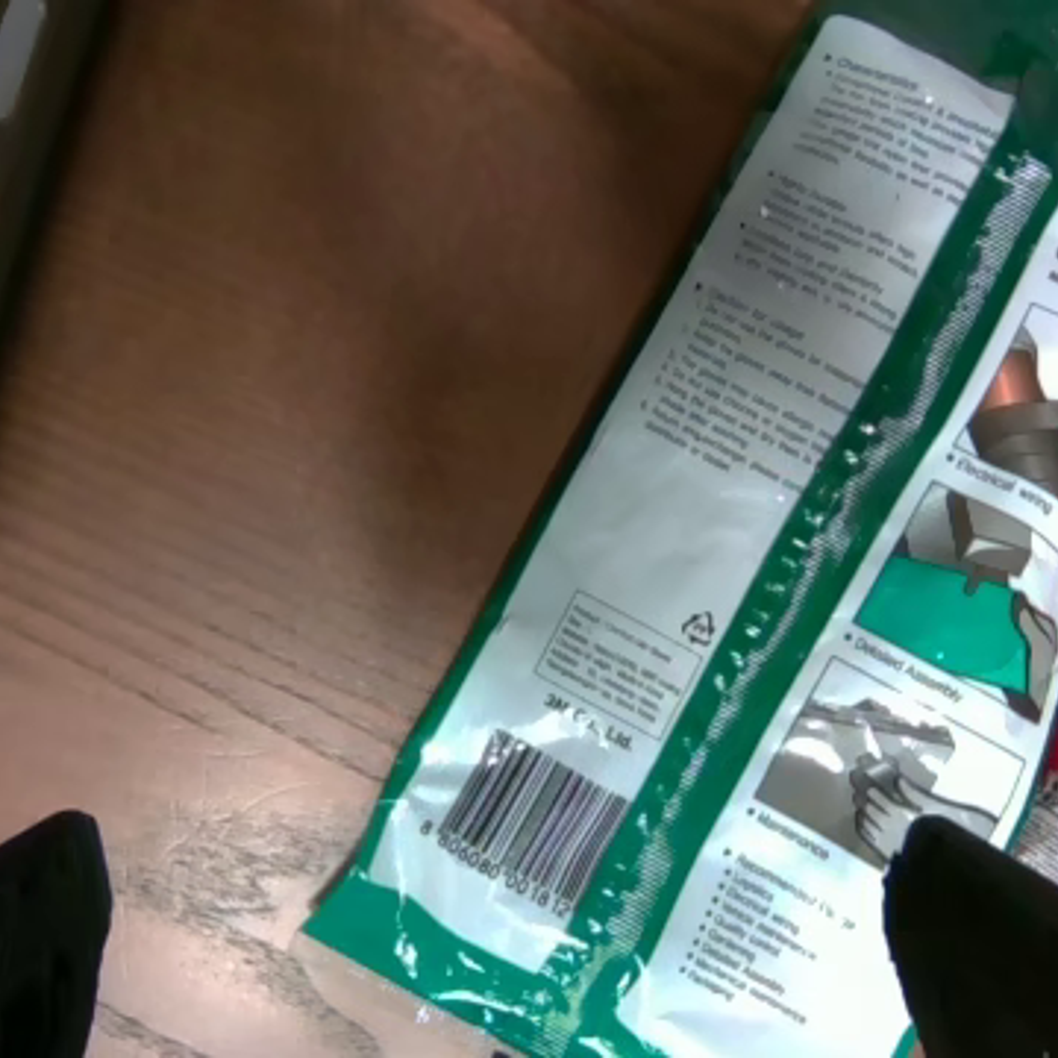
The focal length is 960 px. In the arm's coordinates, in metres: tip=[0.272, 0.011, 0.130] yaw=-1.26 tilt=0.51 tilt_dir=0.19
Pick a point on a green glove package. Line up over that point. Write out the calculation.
Green glove package: pixel (1030, 207)
Where the gripper would land: (442, 708)
Error right in the picture ≈ 0.136 m
Error up in the picture ≈ 0.119 m
Picture right, in the arm's axes = (cos(yaw), sin(yaw)) = (cos(-1.26), sin(-1.26)) = (0.306, -0.952)
Picture up, in the arm's axes = (-sin(yaw), cos(yaw)) = (0.952, 0.306)
Move = error right * picture right + error up * picture up = 0.136 * (0.306, -0.952) + 0.119 * (0.952, 0.306) = (0.155, -0.093) m
New position = tip + move = (0.272, 0.011) + (0.155, -0.093) = (0.427, -0.082) m
Distance to move = sqrt(0.155^2 + (-0.093)^2) = 0.181 m
Lined up before the move (within 0.02 m)? 0.181 >= 0.02, so no
